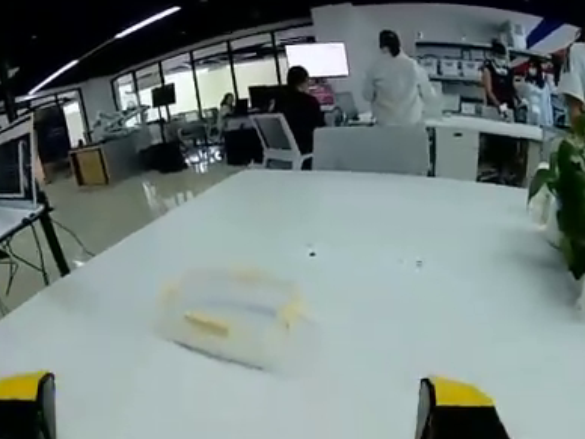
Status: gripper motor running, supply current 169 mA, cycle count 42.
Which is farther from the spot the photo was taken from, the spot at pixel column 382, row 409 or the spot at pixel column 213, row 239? Looks like the spot at pixel column 213, row 239.
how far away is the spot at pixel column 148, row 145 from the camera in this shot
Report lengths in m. That's 4.97 meters.
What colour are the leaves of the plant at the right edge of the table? The plant's leaves are green.
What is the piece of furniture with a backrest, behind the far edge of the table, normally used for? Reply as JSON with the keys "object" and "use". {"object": "chair", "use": "sitting on"}
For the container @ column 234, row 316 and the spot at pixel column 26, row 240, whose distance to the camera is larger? It would be the spot at pixel column 26, row 240.
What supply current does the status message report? The reported supply current is 169 mA.
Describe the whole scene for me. The view looks across a pale tabletop with a blurry, see-through item on it and two gripper tips at the bottom of the frame. Beyond the table is an open office or lab where several people are sitting or standing near desks, screens and shelves. A row of windows or glass panels runs along the back on the left.
